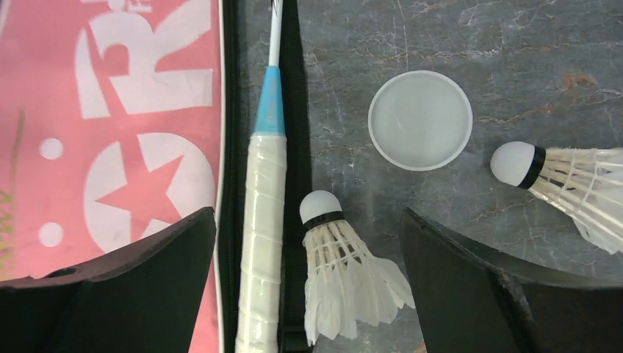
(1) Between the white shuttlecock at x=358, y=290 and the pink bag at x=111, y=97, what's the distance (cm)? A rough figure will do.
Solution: 21 cm
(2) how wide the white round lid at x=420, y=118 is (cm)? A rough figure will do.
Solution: 7 cm
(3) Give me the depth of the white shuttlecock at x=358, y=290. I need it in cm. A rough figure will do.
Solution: 17 cm
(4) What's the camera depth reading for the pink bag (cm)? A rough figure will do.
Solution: 23 cm
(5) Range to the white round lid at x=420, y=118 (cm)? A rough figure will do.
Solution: 21 cm
